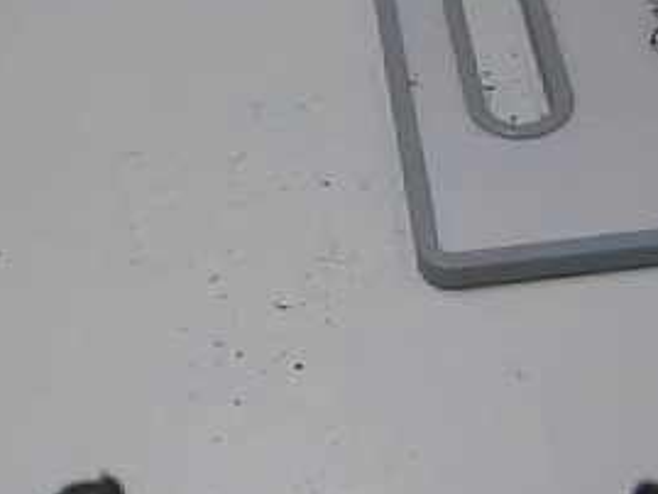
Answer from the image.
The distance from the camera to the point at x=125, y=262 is 0.428 metres.
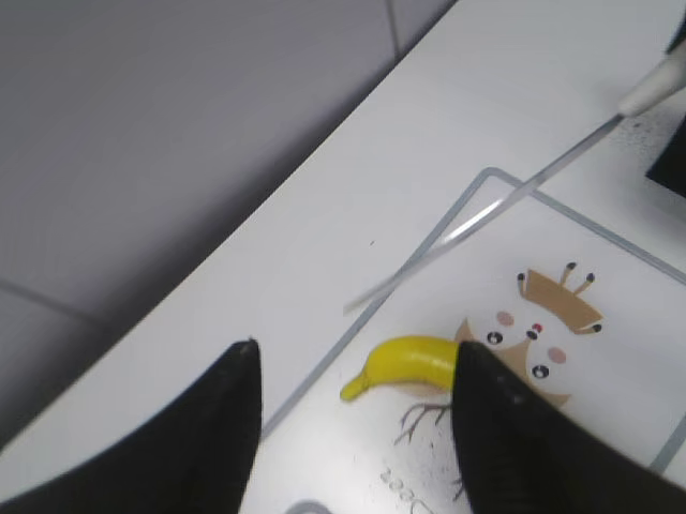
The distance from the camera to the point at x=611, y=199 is 0.428 metres.
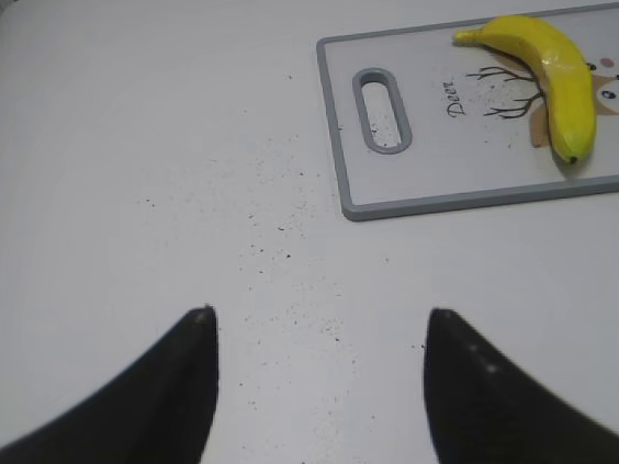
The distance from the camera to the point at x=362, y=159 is 0.437 metres.
